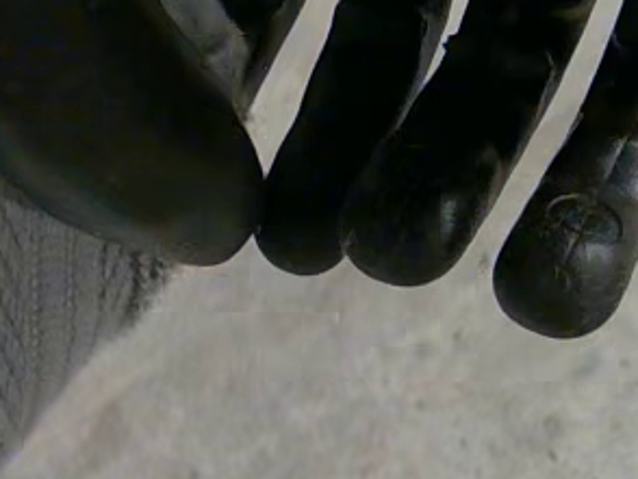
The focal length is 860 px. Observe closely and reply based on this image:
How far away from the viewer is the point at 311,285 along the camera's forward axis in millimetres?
657

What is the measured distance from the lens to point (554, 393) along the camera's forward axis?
590mm

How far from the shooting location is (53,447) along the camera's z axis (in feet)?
2.229

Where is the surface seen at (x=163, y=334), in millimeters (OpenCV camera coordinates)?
(-124, 77, 679)

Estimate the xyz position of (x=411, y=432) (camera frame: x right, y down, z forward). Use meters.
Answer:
(0.066, 0.140, 0.608)

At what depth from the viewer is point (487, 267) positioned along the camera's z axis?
62.5 cm

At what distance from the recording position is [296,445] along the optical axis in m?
0.628

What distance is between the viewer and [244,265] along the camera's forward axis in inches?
26.58

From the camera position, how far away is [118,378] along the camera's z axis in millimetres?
679

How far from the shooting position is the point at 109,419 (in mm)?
672

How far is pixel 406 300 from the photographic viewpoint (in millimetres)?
635
